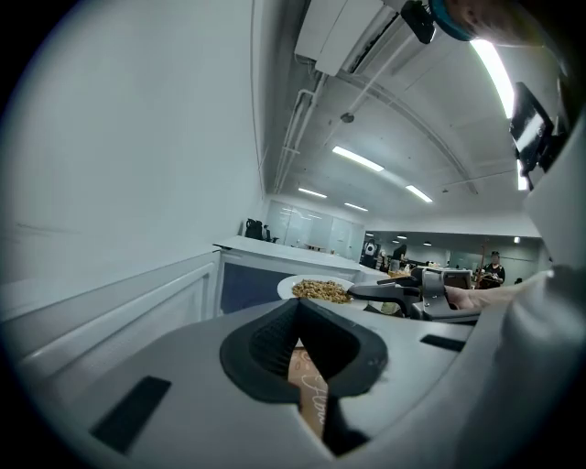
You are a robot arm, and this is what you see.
[request] Could you estimate how far the plate at (287,289) is from the camera, in metres? Tell me briefly.
[reply] The depth of the plate at (287,289) is 0.23 m.
[request] Guess how far the point at (338,142) is from the lens. I need it in metres. Tell me briefly.
[reply] Looking through the camera, the point at (338,142) is about 3.07 m away.
[request] From this vantage point, how far off is the point at (415,187), in metres? Tell me briefly.
[reply] The point at (415,187) has a depth from the camera of 2.68 m.
[request] Along the viewing direction, how far away is the point at (396,174), in metres? Tell me briefly.
[reply] The point at (396,174) has a depth from the camera of 3.48 m.
